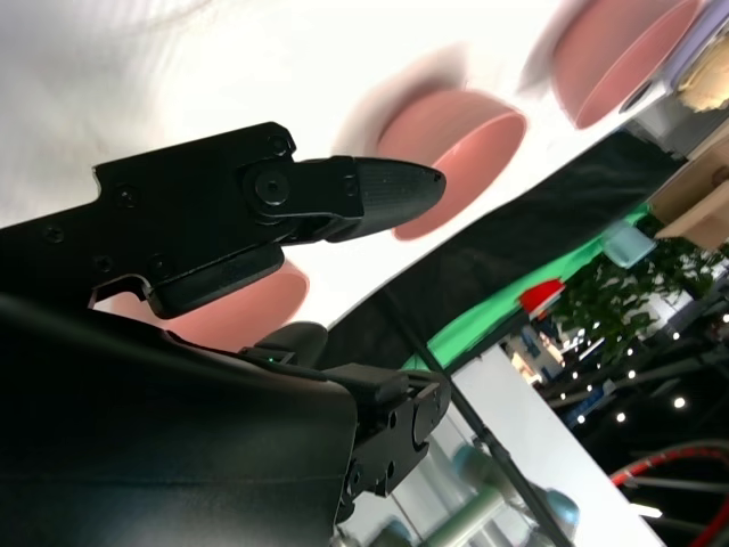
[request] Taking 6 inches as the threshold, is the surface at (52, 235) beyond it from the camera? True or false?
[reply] False
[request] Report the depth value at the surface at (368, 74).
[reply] 25.6 centimeters
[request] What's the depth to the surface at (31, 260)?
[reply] 6.5 centimeters
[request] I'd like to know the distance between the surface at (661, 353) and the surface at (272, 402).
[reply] 573.9 centimeters
